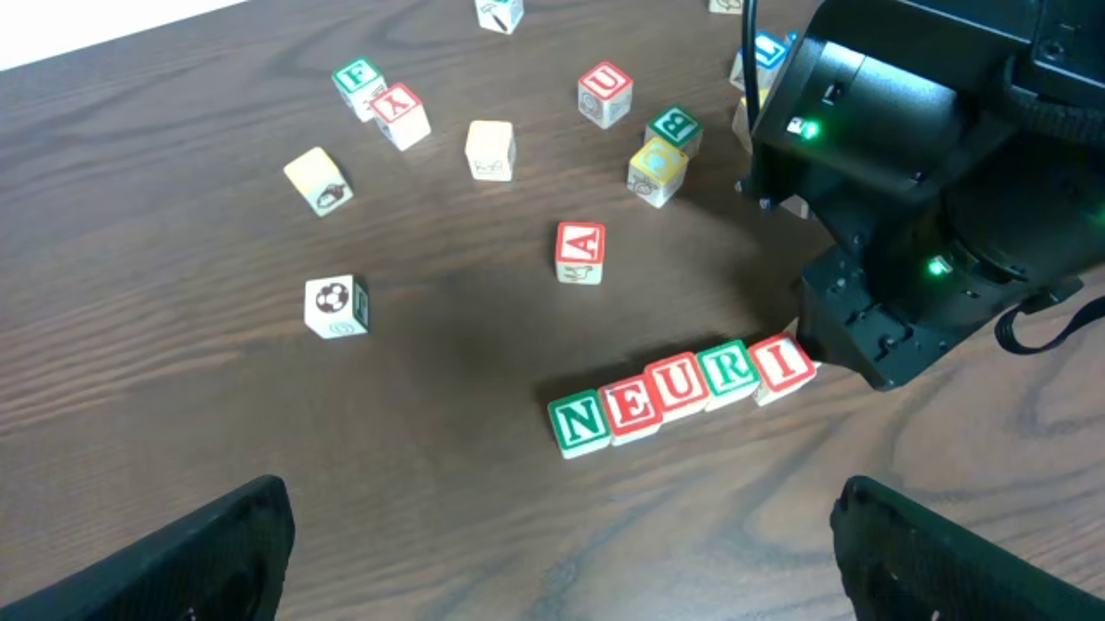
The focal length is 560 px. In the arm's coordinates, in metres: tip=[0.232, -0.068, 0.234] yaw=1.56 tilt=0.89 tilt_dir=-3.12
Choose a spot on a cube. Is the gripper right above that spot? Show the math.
Cube: at (335, 302)
Going straight down, the gripper lands at: (569, 550)
Offset right in the picture ≈ -0.146 m
Offset up in the picture ≈ 0.139 m
Picture right, in the arm's axes = (cos(yaw), sin(yaw)) = (cos(1.56), sin(1.56)) = (0.011, 1.000)
Picture up, in the arm's axes = (-sin(yaw), cos(yaw)) = (-1.000, 0.011)
Move = offset right × picture right + offset up × picture up = -0.146 × (0.011, 1.000) + 0.139 × (-1.000, 0.011) = (-0.141, -0.144) m
New position = tip + move = (0.232, -0.068) + (-0.141, -0.144) = (0.091, -0.212) m
Distance to move = √((-0.141)² + (-0.144)²) = 0.202 m
Lined up (within 0.02 m)? 0.202 ≥ 0.02, so no
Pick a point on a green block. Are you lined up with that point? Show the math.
Green block: at (580, 425)
Going straight down, the gripper lands at: (569, 550)
Offset right in the picture ≈ 0.007 m
Offset up in the picture ≈ 0.065 m
Picture right, in the arm's axes = (cos(yaw), sin(yaw)) = (cos(1.56), sin(1.56)) = (0.011, 1.000)
Picture up, in the arm's axes = (-sin(yaw), cos(yaw)) = (-1.000, 0.011)
Move = offset right × picture right + offset up × picture up = 0.007 × (0.011, 1.000) + 0.065 × (-1.000, 0.011) = (-0.065, 0.008) m
New position = tip + move = (0.232, -0.068) + (-0.065, 0.008) = (0.167, -0.060) m
Distance to move = √((-0.065)² + 0.008²) = 0.065 m
Lined up (within 0.02 m)? 0.065 ≥ 0.02, so no
